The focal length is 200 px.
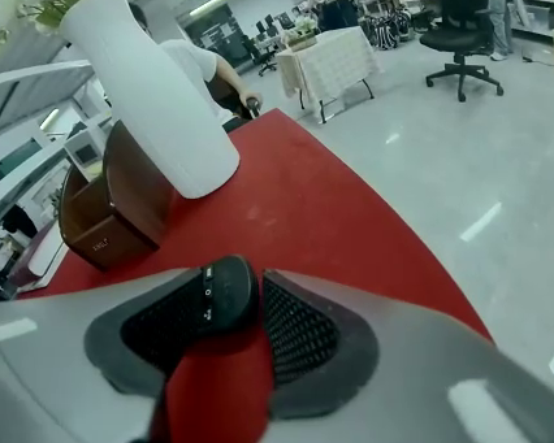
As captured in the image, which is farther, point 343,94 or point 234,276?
point 343,94

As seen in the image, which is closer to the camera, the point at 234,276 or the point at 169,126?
the point at 234,276

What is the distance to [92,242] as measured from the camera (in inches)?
6.36

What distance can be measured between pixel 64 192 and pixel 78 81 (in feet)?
5.700

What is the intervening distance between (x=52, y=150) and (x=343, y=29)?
7.051 feet

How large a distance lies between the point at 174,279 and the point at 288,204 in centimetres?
10.6

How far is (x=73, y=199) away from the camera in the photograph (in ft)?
0.529

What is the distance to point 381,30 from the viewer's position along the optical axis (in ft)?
6.436

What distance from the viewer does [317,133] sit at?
1.566m

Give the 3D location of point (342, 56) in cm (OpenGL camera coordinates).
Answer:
(58.2, 122.6, -119.6)

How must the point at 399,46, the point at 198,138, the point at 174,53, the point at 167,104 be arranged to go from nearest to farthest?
the point at 167,104 < the point at 198,138 < the point at 174,53 < the point at 399,46

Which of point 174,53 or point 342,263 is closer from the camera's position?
point 342,263

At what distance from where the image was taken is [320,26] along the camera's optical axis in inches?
56.96

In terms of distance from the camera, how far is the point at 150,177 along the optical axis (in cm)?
21.0

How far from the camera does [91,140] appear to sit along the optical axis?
14.2cm

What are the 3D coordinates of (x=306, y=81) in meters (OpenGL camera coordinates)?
(0.270, 1.043, -1.274)

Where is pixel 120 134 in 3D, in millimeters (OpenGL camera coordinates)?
(-185, 97, -172)

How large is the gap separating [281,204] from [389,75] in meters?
2.462

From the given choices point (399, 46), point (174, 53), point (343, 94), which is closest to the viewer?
point (174, 53)

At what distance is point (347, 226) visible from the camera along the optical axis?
0.136 metres

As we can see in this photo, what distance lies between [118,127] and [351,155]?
1.341 metres

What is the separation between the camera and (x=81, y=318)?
0.041 metres

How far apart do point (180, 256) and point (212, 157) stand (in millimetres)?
107
